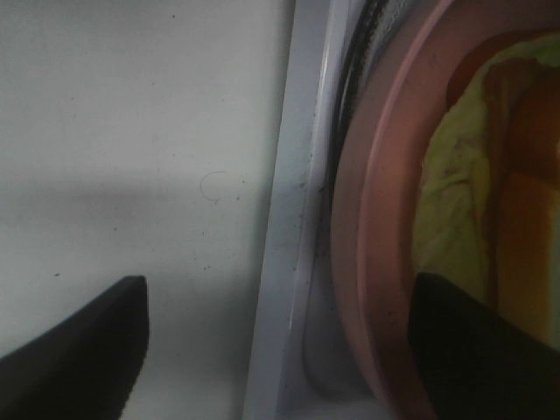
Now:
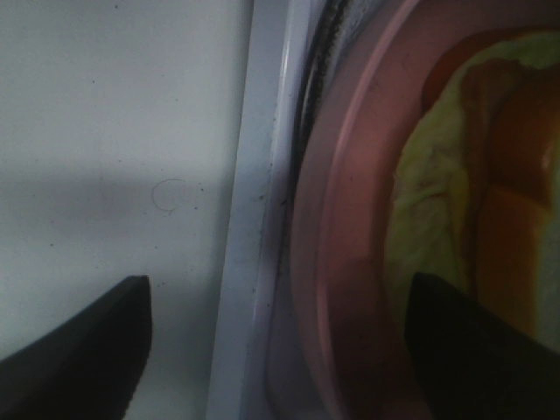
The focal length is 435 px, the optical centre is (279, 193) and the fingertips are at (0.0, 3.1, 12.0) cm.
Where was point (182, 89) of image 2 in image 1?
[229, 89]
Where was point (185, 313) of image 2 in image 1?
[228, 296]
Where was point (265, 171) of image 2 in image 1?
[305, 162]
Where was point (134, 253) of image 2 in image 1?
[184, 238]
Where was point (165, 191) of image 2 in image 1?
[212, 182]
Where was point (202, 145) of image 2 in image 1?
[245, 140]
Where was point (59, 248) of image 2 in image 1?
[121, 233]
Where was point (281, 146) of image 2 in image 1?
[320, 139]
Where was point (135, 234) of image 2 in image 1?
[185, 221]
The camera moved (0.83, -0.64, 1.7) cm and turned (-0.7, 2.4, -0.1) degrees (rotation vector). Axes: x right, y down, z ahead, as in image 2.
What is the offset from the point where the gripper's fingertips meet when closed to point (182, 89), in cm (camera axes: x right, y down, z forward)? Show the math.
In image 1: (229, 89)
Lens distortion: small
Without the rotation = (229, 89) rotated by (0.7, -2.4, 0.1) degrees = (210, 83)
Shift in x = 210 - 182 = 28 px
Pixels from centre = 210 - 279 = -69 px
Depth = (focal length * move right - pixels from centre * move ahead) / shift = (435 * 0.83 - (-69) * 1.7) / 28 = (361.05 - (-117.3)) / 28 = 478.35 / 28 = 17.1 cm
Right of the camera = (x - centre x) * depth / focal length = (182 - 279) * 17.1 / 435 = -3.8 cm
Down from the camera = (y - centre y) * depth / focal length = (89 - 193) * 17.1 / 435 = -4.1 cm
From the fingertips = (right, down, depth) - fingertips = (-3.8, -4.1, 17.1) - (0.0, 3.1, 12.0) = (-3.8, -7.2, 5.1) cm
Would the fingertips close on that exact spot? no
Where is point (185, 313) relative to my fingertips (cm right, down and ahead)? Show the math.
In image 1: (228, 296)
Lens distortion: small
Without the rotation = (228, 296) rotated by (0.7, -2.4, 0.1) degrees = (209, 291)
Shift in x = 209 - 185 = 24 px
Pixels from centre = 209 - 279 = -70 px
Depth = (focal length * move right - pixels from centre * move ahead) / shift = (435 * 0.83 - (-70) * 1.7) / 24 = (361.05 - (-119)) / 24 = 480.05 / 24 = 20.0 cm
Right of the camera = (x - centre x) * depth / focal length = (185 - 279) * 20.0 / 435 = -4.3 cm
Down from the camera = (y - centre y) * depth / focal length = (313 - 193) * 20.0 / 435 = 5.5 cm
From the fingertips = (right, down, depth) - fingertips = (-4.3, 5.5, 20.0) - (0.0, 3.1, 12.0) = (-4.3, 2.4, 8.0) cm
Would the fingertips close on that exact spot? no
